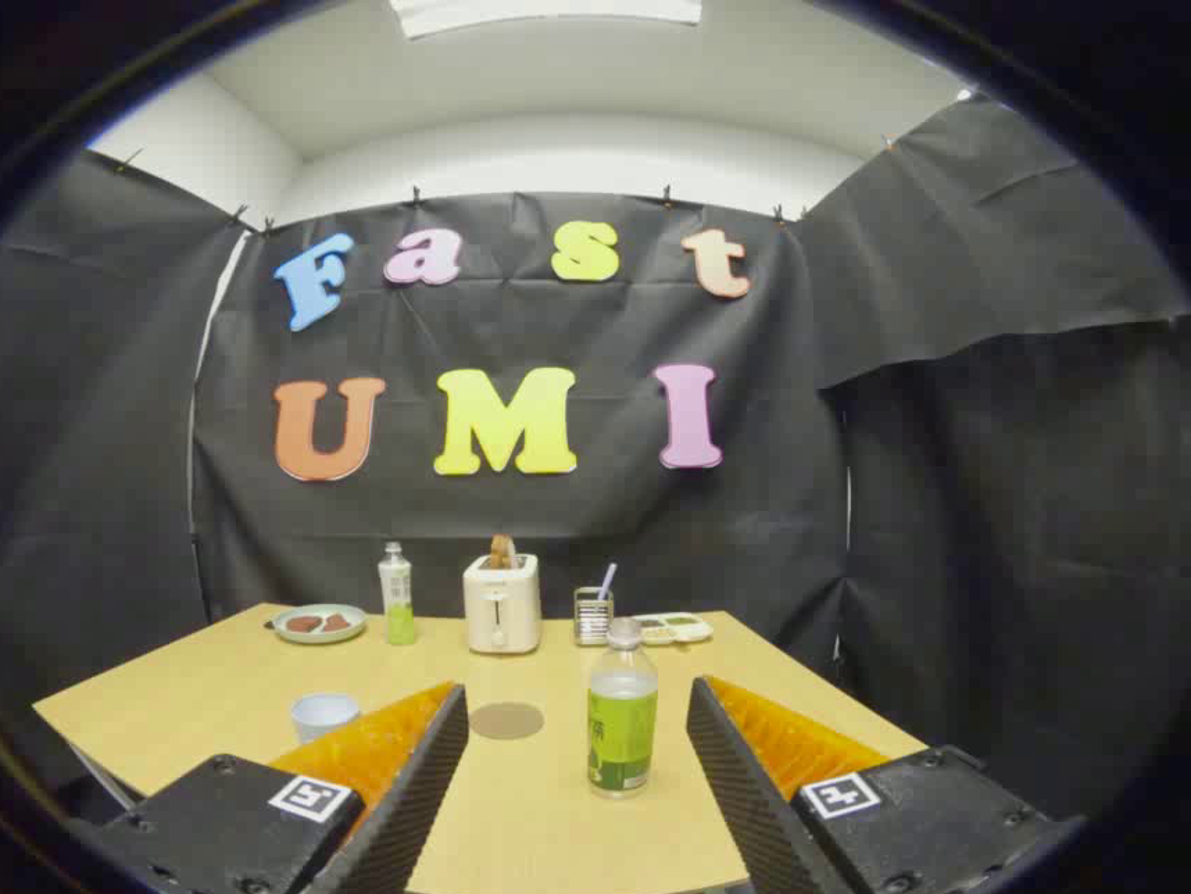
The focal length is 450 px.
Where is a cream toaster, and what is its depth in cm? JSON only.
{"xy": [501, 601], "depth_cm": 74.9}
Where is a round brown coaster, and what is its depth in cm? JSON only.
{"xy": [508, 719], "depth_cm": 51.0}
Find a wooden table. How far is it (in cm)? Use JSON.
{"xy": [514, 832], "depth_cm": 28.4}
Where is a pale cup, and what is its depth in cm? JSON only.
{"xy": [324, 715], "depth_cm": 32.7}
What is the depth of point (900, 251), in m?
0.66
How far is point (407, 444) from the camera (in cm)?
104.4
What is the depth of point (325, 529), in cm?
100.2
